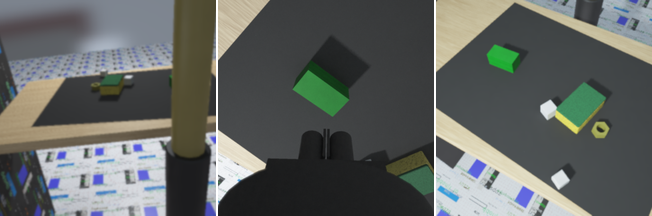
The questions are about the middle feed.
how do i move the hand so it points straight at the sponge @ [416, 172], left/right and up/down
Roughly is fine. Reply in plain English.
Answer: 15 cm to the right and 23 cm down to line up with the sponge @ [416, 172].
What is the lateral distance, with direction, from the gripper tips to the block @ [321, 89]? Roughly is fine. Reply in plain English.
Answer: Around 1 cm to the left.
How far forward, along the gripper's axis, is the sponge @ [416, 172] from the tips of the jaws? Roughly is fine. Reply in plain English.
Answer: About 20 cm, forward only.
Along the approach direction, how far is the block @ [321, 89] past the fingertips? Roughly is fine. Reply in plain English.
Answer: Close to 20 cm.
